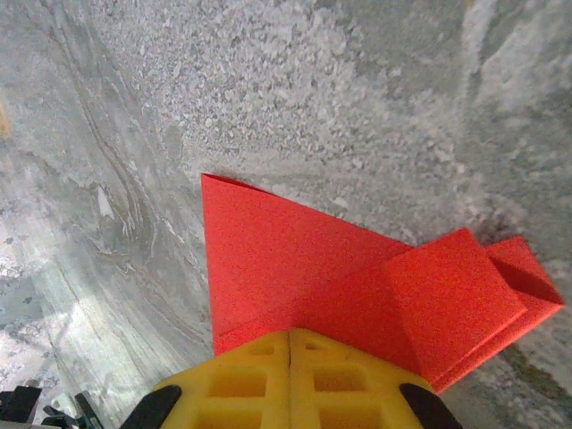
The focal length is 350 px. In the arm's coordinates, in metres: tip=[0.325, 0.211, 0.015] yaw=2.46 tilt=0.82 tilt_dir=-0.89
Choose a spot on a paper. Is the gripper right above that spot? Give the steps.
Paper: pixel (295, 259)
Spot straight below the gripper: (297, 343)
Offset right in the picture ~ 0.002 m
Offset up in the picture ~ 0.026 m
Picture right, in the arm's axes = (cos(yaw), sin(yaw)) = (cos(2.46), sin(2.46)) = (-0.777, 0.630)
Picture up, in the arm's axes = (-sin(yaw), cos(yaw)) = (-0.630, -0.777)
Move = offset right * picture right + offset up * picture up = 0.002 * (-0.777, 0.630) + 0.026 * (-0.630, -0.777) = (-0.018, -0.019) m
Goal = tip + move = (0.325, 0.211) + (-0.018, -0.019) = (0.307, 0.192) m
Length of the move = sqrt((-0.018)**2 + (-0.019)**2) = 0.026 m
Lined up (within 0.02 m)? 0.026 >= 0.02, so no
